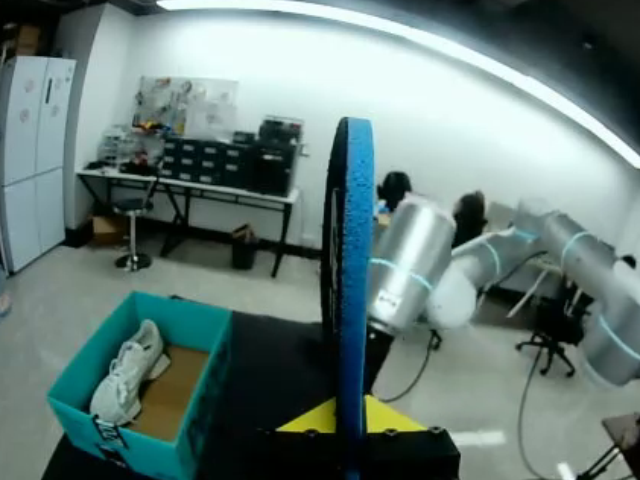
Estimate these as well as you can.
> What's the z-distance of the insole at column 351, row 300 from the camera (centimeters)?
7.6 cm.
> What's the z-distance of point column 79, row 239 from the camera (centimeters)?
272.0 cm.
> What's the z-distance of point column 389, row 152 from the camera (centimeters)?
298.6 cm.
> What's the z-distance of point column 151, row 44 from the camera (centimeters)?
269.8 cm.
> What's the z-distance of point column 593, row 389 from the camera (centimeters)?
191.9 cm.
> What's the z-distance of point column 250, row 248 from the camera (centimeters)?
295.2 cm.
